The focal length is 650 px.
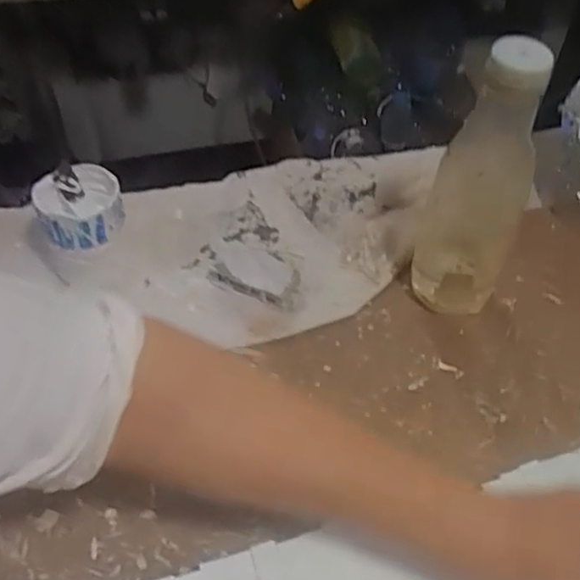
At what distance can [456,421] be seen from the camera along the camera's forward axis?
1.619 feet

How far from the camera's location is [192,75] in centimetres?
157.5

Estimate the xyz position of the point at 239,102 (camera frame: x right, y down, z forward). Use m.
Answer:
(-0.116, -0.443, 1.599)

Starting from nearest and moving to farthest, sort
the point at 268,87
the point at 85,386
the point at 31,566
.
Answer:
the point at 85,386, the point at 31,566, the point at 268,87

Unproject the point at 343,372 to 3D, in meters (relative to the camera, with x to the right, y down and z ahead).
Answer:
(0.044, 0.068, 0.526)

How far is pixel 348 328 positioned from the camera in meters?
0.553

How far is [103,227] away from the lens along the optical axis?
1.755ft

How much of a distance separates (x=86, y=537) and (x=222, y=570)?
0.108 meters

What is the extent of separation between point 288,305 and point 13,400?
315 mm

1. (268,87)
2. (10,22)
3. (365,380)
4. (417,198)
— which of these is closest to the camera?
(365,380)

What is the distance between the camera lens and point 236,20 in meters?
1.440

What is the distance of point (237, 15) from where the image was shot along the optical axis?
143.0cm

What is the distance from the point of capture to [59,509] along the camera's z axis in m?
0.447

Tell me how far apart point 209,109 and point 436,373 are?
4.149 feet

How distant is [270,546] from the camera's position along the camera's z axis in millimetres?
387

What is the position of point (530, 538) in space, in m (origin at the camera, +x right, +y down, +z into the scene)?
(0.121, 0.124, 0.313)

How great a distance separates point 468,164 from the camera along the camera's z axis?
45.6cm

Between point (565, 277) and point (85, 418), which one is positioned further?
point (565, 277)

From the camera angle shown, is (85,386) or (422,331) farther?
(422,331)

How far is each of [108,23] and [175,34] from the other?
142 millimetres

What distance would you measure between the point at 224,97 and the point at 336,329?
3.883ft

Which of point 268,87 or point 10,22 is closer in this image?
point 10,22

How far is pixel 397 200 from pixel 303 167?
104mm
